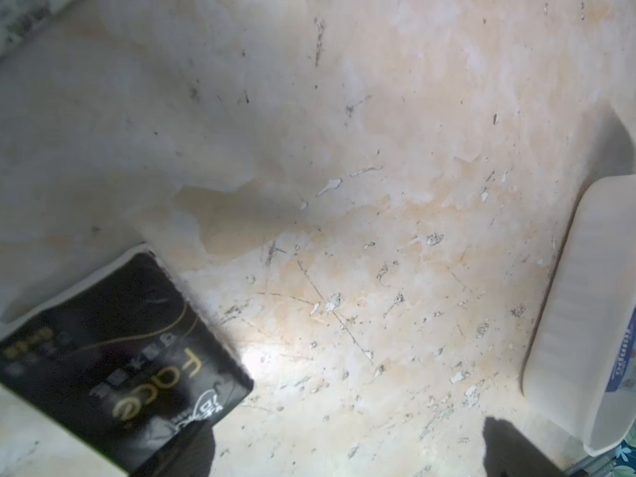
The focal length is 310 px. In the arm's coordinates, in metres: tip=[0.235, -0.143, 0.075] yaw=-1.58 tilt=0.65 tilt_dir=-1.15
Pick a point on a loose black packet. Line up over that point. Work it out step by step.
Loose black packet: pixel (110, 347)
Where the gripper would land: (278, 349)
Gap right in the image ≈ -0.058 m
Gap up in the image ≈ 0.028 m
Image right, in the arm's axes = (cos(yaw), sin(yaw)) = (cos(-1.58), sin(-1.58)) = (-0.009, -1.000)
Image up, in the arm's axes = (-sin(yaw), cos(yaw)) = (1.000, -0.009)
Move = gap right · image right + gap up · image up = -0.058 · (-0.009, -1.000) + 0.028 · (1.000, -0.009) = (0.029, 0.058) m
Goal = tip + move = (0.235, -0.143) + (0.029, 0.058) = (0.264, -0.085) m
Distance to move = √(0.029² + 0.058²) = 0.065 m
Lined up before moving (within 0.02 m)? 0.065 ≥ 0.02, so no
